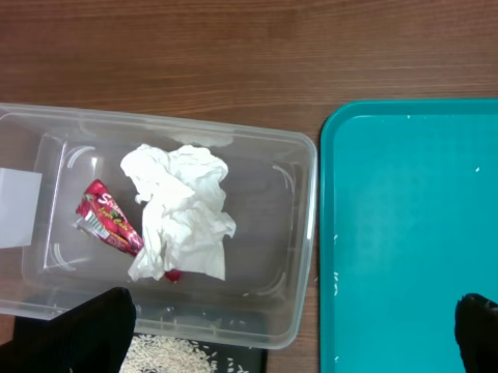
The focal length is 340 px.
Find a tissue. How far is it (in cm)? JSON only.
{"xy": [176, 176], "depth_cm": 35.1}
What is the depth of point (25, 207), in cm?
35.8
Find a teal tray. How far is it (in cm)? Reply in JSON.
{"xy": [463, 213], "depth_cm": 38.0}
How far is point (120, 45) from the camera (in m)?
0.420
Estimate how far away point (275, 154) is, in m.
0.357
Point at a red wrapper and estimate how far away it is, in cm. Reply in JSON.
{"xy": [103, 223], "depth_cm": 35.3}
